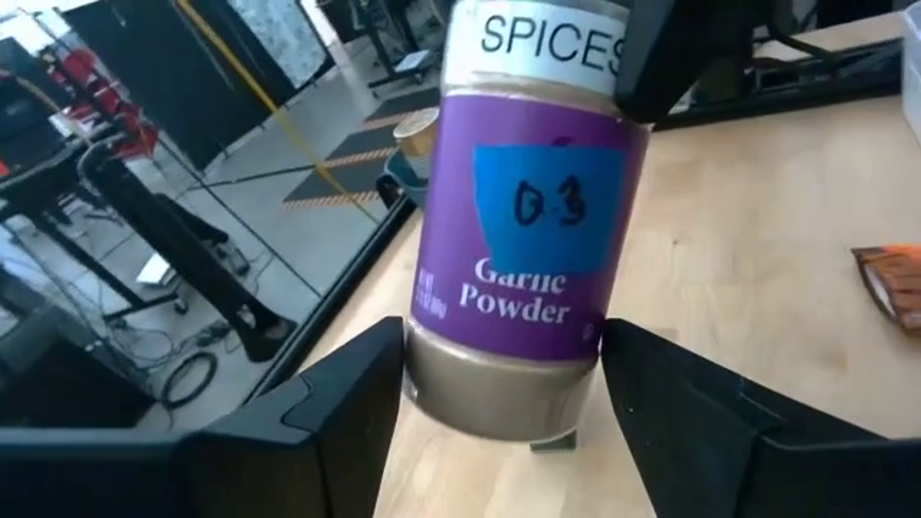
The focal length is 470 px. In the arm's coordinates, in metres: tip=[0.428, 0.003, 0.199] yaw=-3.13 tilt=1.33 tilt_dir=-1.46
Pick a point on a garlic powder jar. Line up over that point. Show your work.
Garlic powder jar: at (525, 246)
Where the gripper would land: (507, 344)
Offset right in the picture ≈ 0.013 m
Offset up in the picture ≈ -0.006 m (measured in the arm's xy plane; from this camera angle, the point appears above the landing spot)
Picture right, in the arm's axes = (cos(yaw), sin(yaw)) = (cos(-3.13), sin(-3.13)) = (-1.000, -0.012)
Picture up, in the arm's axes = (-sin(yaw), cos(yaw)) = (0.012, -1.000)
Move = offset right * picture right + offset up * picture up = 0.013 * (-1.000, -0.012) + (-0.006) * (0.012, -1.000) = (-0.013, 0.006) m
New position = tip + move = (0.428, 0.003) + (-0.013, 0.006) = (0.415, 0.009) m
Length of the move = sqrt((-0.013)^2 + 0.006^2) = 0.014 m
Lined up already (within 0.02 m)? 0.014 < 0.02, so yes
